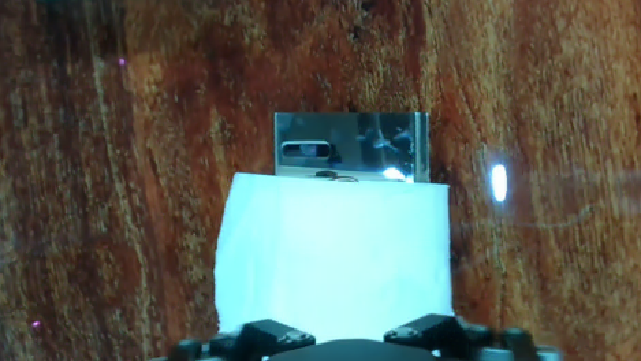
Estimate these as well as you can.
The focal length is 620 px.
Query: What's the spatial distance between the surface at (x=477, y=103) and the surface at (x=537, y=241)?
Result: About 10.3 cm.
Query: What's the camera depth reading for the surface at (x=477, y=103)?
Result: About 41.2 cm.
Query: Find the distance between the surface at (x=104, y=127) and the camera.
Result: About 41.3 cm.
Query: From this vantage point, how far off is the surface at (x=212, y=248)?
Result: About 41.6 cm.
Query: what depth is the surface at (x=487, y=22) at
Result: About 41.0 cm.
